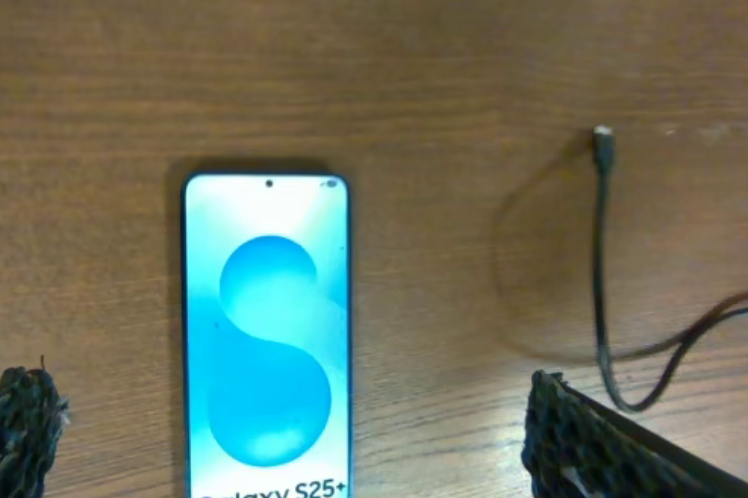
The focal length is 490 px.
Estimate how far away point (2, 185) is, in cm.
19.8
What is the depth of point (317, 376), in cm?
22.6
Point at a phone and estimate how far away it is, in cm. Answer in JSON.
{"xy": [265, 220], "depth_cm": 21.9}
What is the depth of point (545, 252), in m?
0.269
